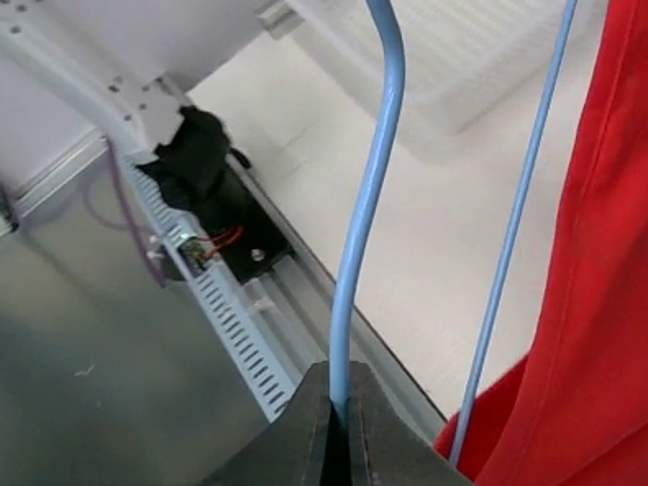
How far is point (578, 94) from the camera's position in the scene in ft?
2.143

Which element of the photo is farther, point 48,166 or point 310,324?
point 48,166

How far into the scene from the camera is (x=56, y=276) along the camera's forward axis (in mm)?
823

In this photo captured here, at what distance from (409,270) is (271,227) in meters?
0.167

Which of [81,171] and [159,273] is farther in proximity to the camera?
[81,171]

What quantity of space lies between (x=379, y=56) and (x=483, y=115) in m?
0.168

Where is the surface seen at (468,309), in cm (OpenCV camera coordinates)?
(13.2, 6.1, 57.8)

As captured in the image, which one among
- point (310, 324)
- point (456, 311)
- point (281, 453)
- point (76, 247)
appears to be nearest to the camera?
point (281, 453)

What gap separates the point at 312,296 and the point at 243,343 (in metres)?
0.086

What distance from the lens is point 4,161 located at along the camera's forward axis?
90.7cm

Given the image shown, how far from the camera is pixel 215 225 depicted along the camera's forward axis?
0.716 m

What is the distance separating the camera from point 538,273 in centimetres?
56.9

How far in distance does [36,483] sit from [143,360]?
0.555ft

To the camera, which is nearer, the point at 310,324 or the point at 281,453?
the point at 281,453

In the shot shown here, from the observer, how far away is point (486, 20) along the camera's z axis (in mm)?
751

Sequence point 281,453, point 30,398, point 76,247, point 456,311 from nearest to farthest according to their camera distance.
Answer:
1. point 281,453
2. point 456,311
3. point 30,398
4. point 76,247

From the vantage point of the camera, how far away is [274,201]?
74.1 cm

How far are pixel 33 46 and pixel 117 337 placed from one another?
32.7 centimetres

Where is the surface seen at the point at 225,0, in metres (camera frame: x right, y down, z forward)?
(-0.135, -0.333, 0.920)

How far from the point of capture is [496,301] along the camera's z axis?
56.3cm

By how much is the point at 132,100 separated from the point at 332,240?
23.6 cm

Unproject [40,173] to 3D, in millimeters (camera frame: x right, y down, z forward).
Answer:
(-403, -97, 931)

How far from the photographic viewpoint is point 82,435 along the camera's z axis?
2.213 feet
